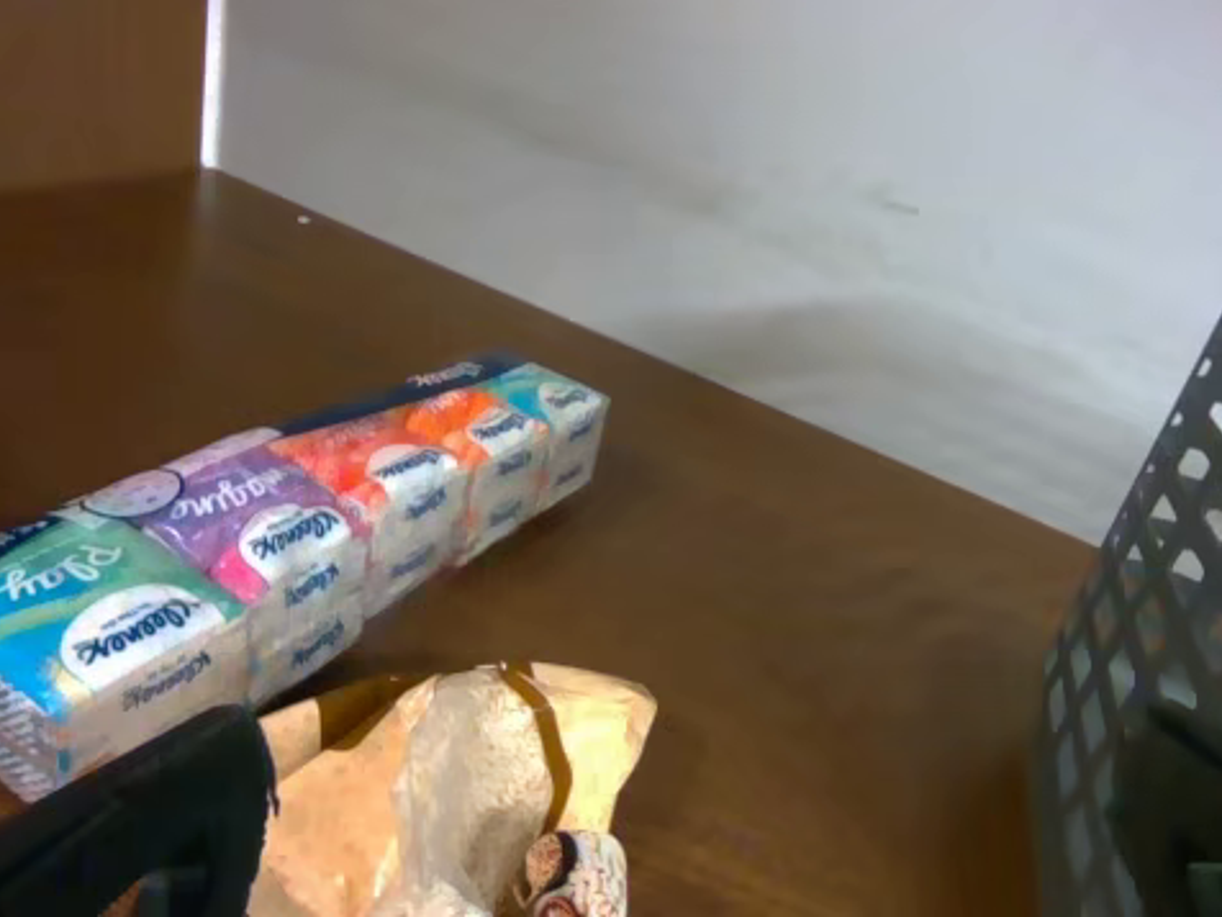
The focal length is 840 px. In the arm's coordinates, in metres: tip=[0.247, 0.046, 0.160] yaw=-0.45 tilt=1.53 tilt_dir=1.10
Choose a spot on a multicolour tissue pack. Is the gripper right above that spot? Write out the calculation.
Multicolour tissue pack: at (157, 607)
Spot straight below the gripper: below the picture
Error right in the picture ≈ -0.119 m
Error up in the picture ≈ 0.111 m
Picture right, in the arm's axes = (cos(yaw), sin(yaw)) = (cos(-0.45), sin(-0.45)) = (0.900, -0.435)
Picture up, in the arm's axes = (-sin(yaw), cos(yaw)) = (0.435, 0.900)
Move = error right * picture right + error up * picture up = -0.119 * (0.900, -0.435) + 0.111 * (0.435, 0.900) = (-0.059, 0.152) m
Goal = tip + move = (0.247, 0.046) + (-0.059, 0.152) = (0.188, 0.198) m
Distance to move = sqrt((-0.059)^2 + 0.152^2) = 0.163 m
Lined up (within 0.02 m)? 0.163 >= 0.02, so no
